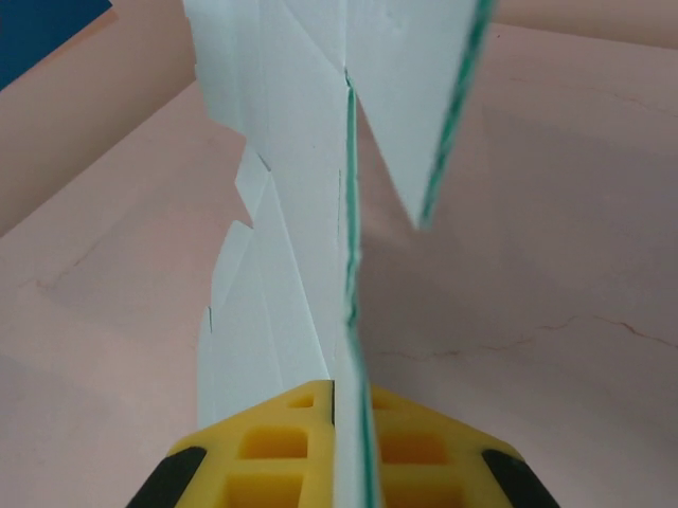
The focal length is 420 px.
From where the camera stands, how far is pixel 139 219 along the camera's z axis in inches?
19.24

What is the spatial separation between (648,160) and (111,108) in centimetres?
69.9

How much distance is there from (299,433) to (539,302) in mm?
229

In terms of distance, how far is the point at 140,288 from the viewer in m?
0.414

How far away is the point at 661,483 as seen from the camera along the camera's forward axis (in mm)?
191

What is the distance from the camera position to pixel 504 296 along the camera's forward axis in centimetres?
26.8

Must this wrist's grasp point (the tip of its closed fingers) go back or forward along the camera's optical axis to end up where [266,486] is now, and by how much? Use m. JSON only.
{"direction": "back", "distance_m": 0.035}

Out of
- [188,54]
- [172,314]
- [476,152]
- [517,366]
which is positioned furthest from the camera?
[188,54]

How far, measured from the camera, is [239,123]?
25.6 cm

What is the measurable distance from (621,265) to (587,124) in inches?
5.08

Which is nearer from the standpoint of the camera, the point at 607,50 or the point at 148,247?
the point at 607,50

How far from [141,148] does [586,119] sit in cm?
55.1

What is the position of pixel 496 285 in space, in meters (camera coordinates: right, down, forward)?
(0.105, 0.021, 0.275)

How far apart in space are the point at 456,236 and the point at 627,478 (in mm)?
172

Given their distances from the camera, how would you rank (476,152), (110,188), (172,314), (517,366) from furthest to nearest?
(110,188) → (172,314) → (476,152) → (517,366)

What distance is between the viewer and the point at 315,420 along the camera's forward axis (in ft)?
0.236

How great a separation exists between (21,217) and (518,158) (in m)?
0.706

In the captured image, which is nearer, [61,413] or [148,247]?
[61,413]

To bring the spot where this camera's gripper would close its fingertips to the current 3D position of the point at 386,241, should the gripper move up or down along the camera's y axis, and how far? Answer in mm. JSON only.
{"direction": "up", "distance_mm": 43}

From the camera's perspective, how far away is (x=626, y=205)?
0.888ft

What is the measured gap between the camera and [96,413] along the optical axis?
343mm

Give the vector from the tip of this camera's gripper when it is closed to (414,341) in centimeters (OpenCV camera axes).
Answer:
(5.0, 2.4, 18.0)

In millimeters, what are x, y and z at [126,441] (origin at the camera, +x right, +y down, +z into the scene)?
(-161, 144, 315)

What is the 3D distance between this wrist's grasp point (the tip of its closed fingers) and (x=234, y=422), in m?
0.030

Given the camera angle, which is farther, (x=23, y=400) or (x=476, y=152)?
(x=23, y=400)

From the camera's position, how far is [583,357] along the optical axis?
0.231 meters

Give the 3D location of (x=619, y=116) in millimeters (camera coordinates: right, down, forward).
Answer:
(214, -104, 312)
